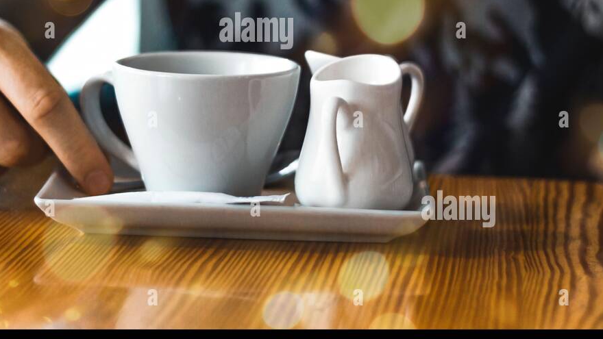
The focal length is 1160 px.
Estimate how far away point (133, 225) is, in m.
0.61
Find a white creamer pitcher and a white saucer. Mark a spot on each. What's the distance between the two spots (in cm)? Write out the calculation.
White creamer pitcher: at (358, 133), depth: about 60.7 cm
White saucer: at (223, 218), depth: about 59.6 cm
Offset in the image plane: about 8.2 cm
Depth offset = 60.7 - 59.6 = 1.1 cm
Straight-line distance = sqrt(offset in the image plane^2 + depth offset^2) = sqrt(8.2^2 + 1.1^2) = 8.3 cm
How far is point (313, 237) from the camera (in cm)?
60.7
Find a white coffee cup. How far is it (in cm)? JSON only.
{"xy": [197, 118], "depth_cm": 61.7}
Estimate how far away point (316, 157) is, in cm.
61.5
